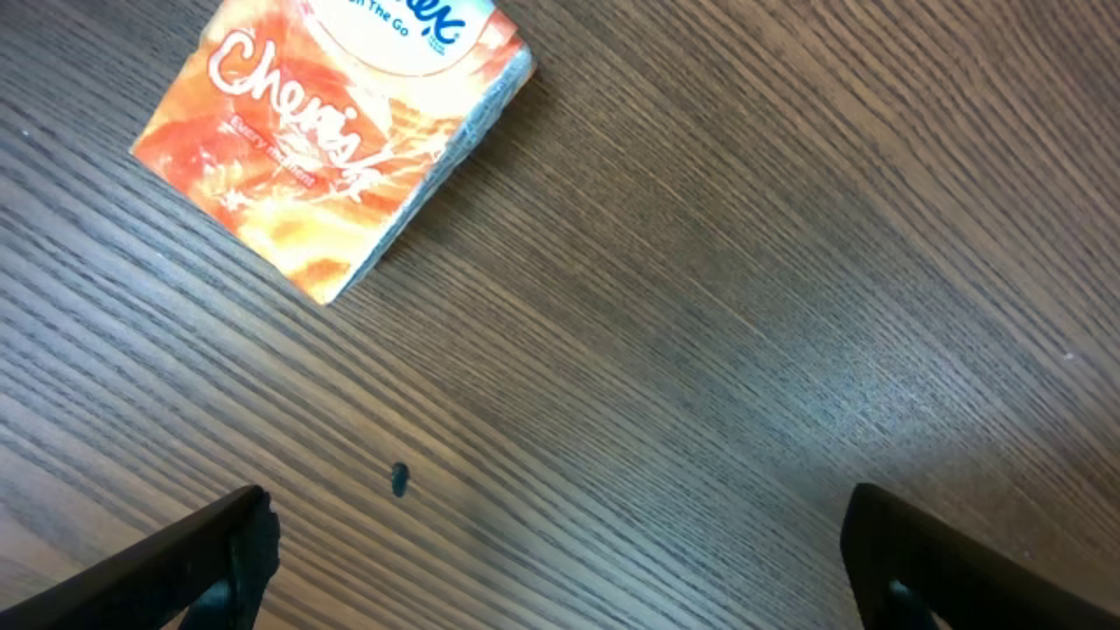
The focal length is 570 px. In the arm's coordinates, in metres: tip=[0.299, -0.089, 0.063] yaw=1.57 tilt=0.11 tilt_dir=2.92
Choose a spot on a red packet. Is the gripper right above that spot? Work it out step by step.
Red packet: pixel (336, 97)
Spot straight below the gripper: (552, 343)
Offset right in the picture ≈ -0.044 m
Offset up in the picture ≈ 0.067 m
Picture right, in the arm's axes = (cos(yaw), sin(yaw)) = (cos(1.57), sin(1.57)) = (0.001, 1.000)
Picture up, in the arm's axes = (-sin(yaw), cos(yaw)) = (-1.000, 0.001)
Move = offset right × picture right + offset up × picture up = -0.044 × (0.001, 1.000) + 0.067 × (-1.000, 0.001) = (-0.067, -0.044) m
Goal = tip + move = (0.299, -0.089) + (-0.067, -0.044) = (0.232, -0.133) m
Distance to move = √((-0.067)² + (-0.044)²) = 0.080 m
Lined up (within 0.02 m)? 0.080 ≥ 0.02, so no
